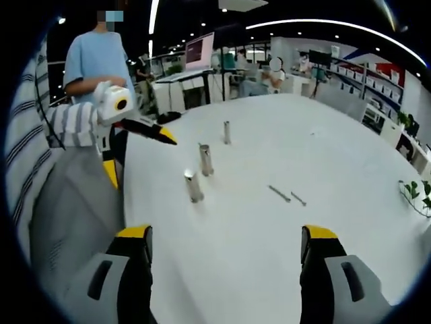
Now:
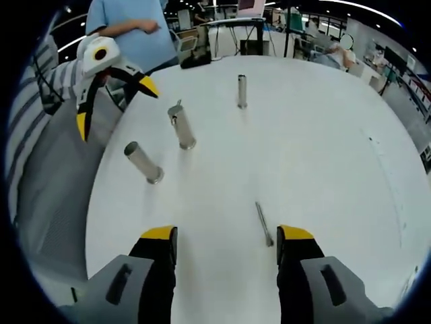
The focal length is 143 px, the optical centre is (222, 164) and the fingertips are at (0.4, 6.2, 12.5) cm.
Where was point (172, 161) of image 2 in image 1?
[204, 185]
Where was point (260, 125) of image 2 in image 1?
[246, 150]
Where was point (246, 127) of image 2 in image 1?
[239, 153]
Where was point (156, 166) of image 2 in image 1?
[197, 189]
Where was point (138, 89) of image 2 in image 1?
[155, 139]
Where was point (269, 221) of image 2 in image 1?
[283, 192]
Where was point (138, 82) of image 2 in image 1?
[158, 132]
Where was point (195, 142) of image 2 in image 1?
[213, 171]
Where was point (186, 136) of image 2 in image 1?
[210, 165]
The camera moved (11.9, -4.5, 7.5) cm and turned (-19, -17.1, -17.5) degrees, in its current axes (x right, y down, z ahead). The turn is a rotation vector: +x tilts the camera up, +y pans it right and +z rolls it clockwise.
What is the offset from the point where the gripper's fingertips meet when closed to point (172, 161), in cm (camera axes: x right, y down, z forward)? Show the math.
Match in image 1: (204, 185)
Lens distortion: small
With the camera's turn undone = (204, 185) rotated by (19, 17.1, 17.5) degrees = (249, 138)
Shift in x = 249 - 172 = 77 px
Pixels from centre = 249 - 222 = 27 px
Depth = (focal length * move right - pixels from centre * move ahead) / shift = (143 * 11.9 - 27 * 7.5) / 77 = (1701.7 - 202.5) / 77 = 1499.2 / 77 = 19.5 cm
Right of the camera ≈ -7.2 cm
Down from the camera ≈ -0.4 cm
Offset = (right, down, depth) - fingertips = (-7.2, -0.4, 19.5) - (0.4, 6.2, 12.5) = (-7.6, -6.6, 7.0) cm
Between the fingers? no
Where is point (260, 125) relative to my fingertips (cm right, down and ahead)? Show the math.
Match in image 1: (246, 150)
Lens distortion: small
With the camera's turn undone = (246, 150) rotated by (19, 17.1, 17.5) degrees = (310, 112)
Shift in x = 310 - 260 = 50 px
Pixels from centre = 310 - 222 = 88 px
Depth = (focal length * move right - pixels from centre * move ahead) / shift = (143 * 11.9 - 88 * 7.5) / 50 = (1701.7 - 660) / 50 = 1041.7 / 50 = 20.8 cm
Right of the camera ≈ 5.8 cm
Down from the camera ≈ -5.9 cm
Offset = (right, down, depth) - fingertips = (5.8, -5.9, 20.8) - (0.4, 6.2, 12.5) = (5.4, -12.1, 8.3) cm
Between the fingers? no
